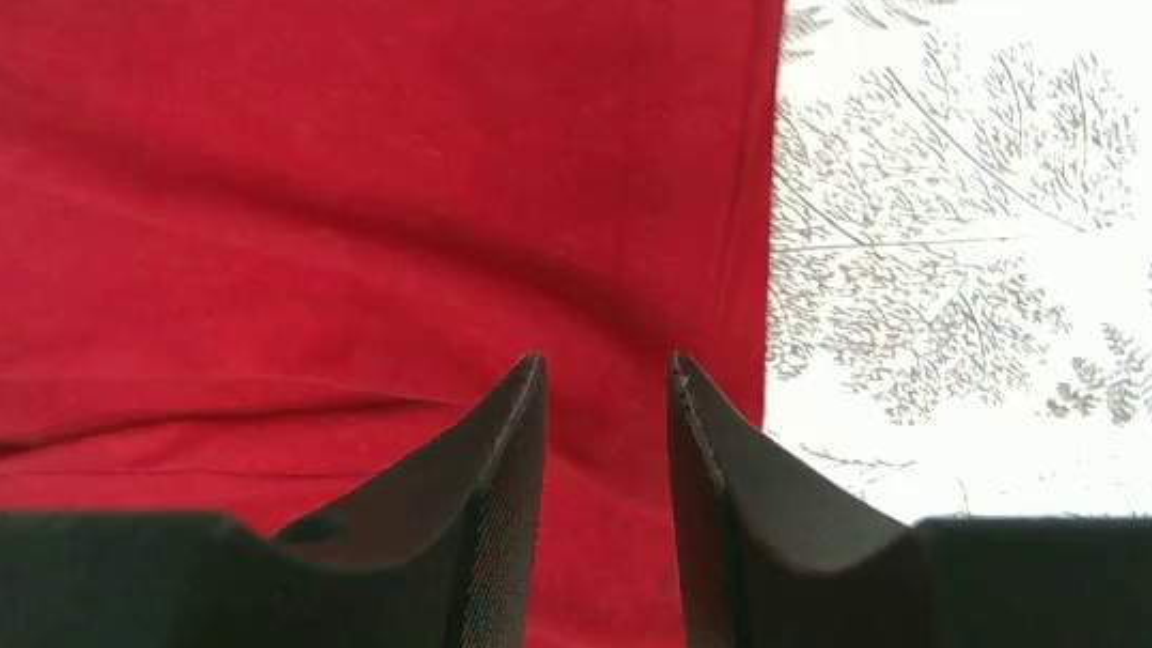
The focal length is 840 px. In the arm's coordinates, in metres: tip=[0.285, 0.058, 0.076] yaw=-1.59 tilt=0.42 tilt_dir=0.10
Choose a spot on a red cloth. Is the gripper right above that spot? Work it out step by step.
Red cloth: at (281, 167)
Spot straight below the gripper: (620, 230)
Gap right in the image ≈ -0.080 m
Gap up in the image ≈ 0.015 m
Image right, in the arm's axes = (cos(yaw), sin(yaw)) = (cos(-1.59), sin(-1.59)) = (-0.019, -1.000)
Image up, in the arm's axes = (-sin(yaw), cos(yaw)) = (1.000, -0.019)
Move = gap right × image right + gap up × image up = -0.080 × (-0.019, -1.000) + 0.015 × (1.000, -0.019) = (0.017, 0.080) m
Goal = tip + move = (0.285, 0.058) + (0.017, 0.080) = (0.302, 0.138) m
Length of the move = √(0.017² + 0.080²) = 0.082 m
Lined up (within 0.02 m)? 0.082 ≥ 0.02, so no
